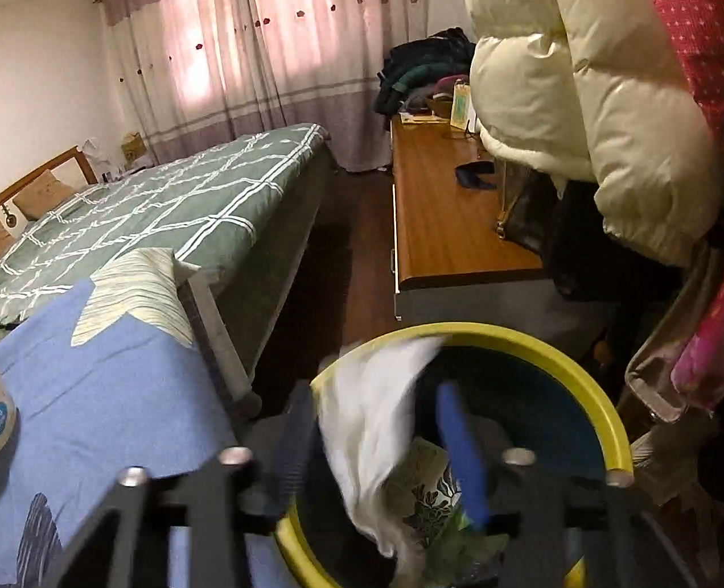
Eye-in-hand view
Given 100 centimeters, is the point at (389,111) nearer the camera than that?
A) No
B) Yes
A
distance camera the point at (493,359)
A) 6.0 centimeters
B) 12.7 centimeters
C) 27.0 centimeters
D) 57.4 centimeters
C
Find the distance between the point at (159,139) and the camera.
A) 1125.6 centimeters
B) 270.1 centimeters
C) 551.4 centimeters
B
